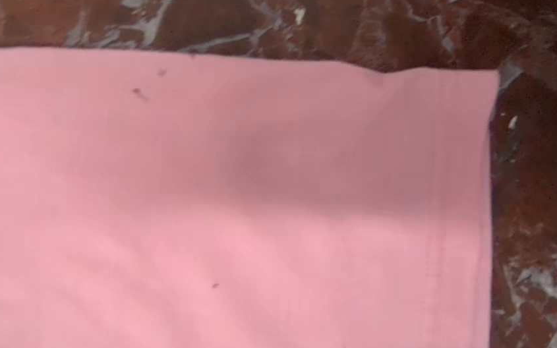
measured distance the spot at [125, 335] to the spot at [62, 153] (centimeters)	7
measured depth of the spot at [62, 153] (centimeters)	17
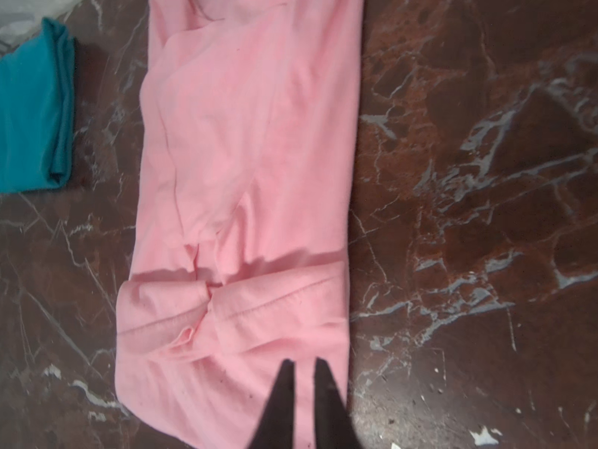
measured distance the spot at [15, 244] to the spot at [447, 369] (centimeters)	61
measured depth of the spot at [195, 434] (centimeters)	21
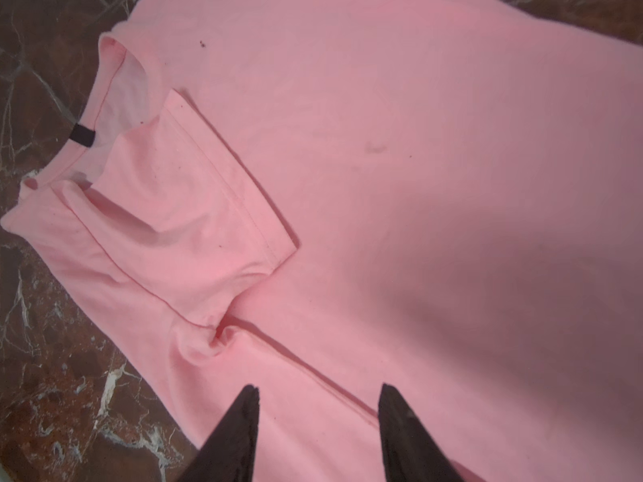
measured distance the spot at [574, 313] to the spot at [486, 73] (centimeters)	14
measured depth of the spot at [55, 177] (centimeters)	26
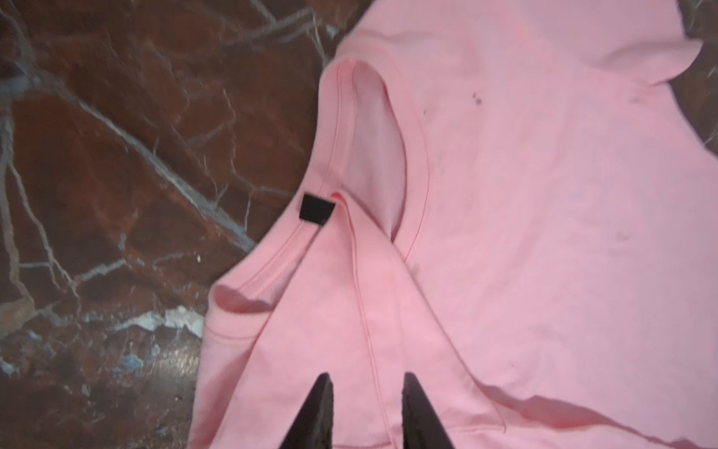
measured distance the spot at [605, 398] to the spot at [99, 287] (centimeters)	39
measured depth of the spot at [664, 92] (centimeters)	25
